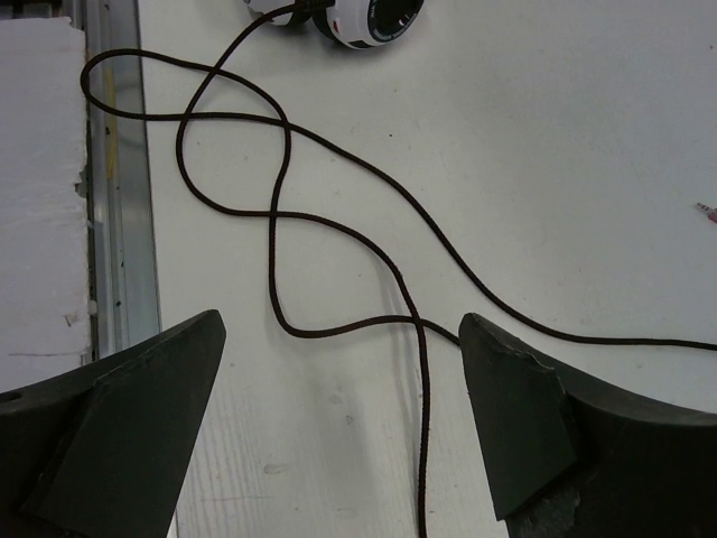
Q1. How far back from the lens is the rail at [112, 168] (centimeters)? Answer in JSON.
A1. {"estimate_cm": 31.8}

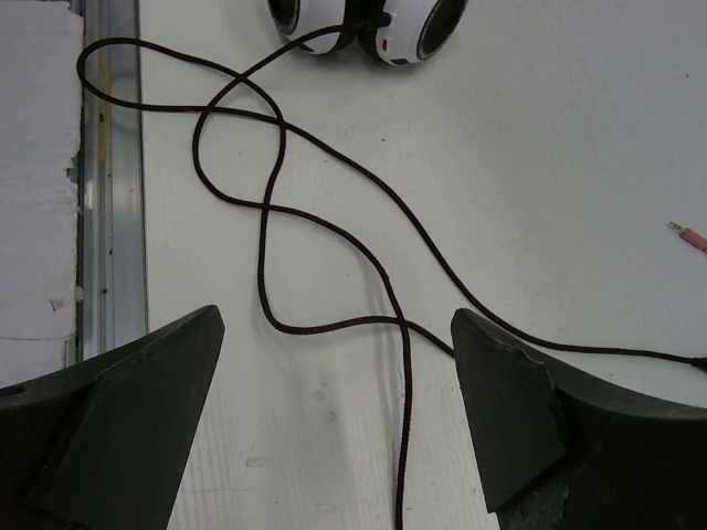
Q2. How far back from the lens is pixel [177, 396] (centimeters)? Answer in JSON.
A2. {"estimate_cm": 11.2}

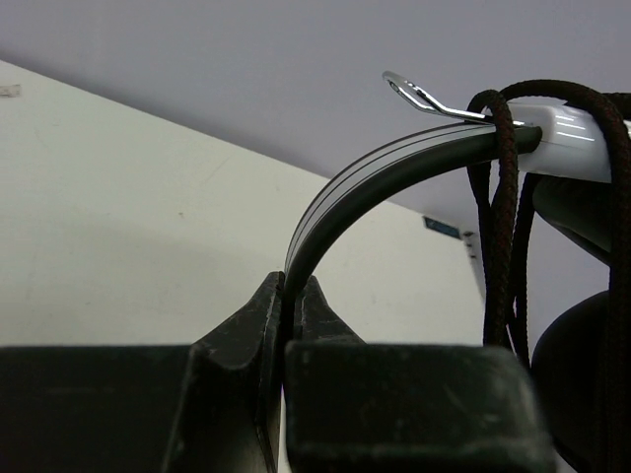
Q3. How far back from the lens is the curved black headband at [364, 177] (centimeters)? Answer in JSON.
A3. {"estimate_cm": 10.7}

